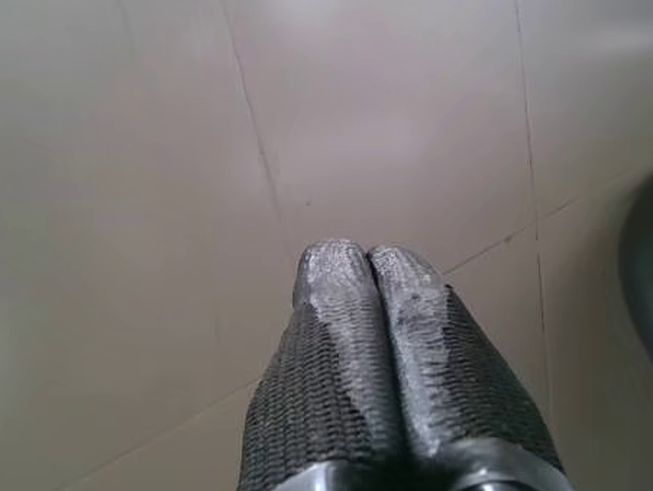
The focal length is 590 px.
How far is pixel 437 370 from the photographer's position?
6.4cm

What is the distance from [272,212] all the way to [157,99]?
82 millimetres

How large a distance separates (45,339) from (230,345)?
9.0 centimetres

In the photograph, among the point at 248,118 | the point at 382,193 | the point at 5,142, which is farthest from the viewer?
the point at 382,193

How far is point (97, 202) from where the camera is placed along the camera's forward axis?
0.256 m

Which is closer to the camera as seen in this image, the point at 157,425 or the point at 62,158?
the point at 62,158

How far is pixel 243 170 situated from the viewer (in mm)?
289

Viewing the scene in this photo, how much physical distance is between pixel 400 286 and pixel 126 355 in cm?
23.9

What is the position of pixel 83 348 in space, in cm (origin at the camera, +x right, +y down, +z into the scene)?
(-11.1, 4.7, 27.3)

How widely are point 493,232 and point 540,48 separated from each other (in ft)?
0.419

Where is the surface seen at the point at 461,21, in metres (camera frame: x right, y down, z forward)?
(0.080, -0.133, 0.339)

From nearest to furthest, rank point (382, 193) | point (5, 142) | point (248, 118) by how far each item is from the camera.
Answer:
1. point (5, 142)
2. point (248, 118)
3. point (382, 193)

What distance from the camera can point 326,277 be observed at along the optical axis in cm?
7.9

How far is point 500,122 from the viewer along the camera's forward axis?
38.2cm

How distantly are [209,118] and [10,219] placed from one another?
0.094 m

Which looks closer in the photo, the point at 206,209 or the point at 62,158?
the point at 62,158

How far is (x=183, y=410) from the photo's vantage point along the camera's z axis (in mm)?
310

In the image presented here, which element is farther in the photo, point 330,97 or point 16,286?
point 330,97

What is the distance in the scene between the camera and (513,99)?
0.382 m

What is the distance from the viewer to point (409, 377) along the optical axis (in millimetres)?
64

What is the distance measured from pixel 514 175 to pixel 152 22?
0.863 ft

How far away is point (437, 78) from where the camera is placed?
0.341 metres

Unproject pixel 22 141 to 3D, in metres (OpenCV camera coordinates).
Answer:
(-0.122, -0.042, 0.233)
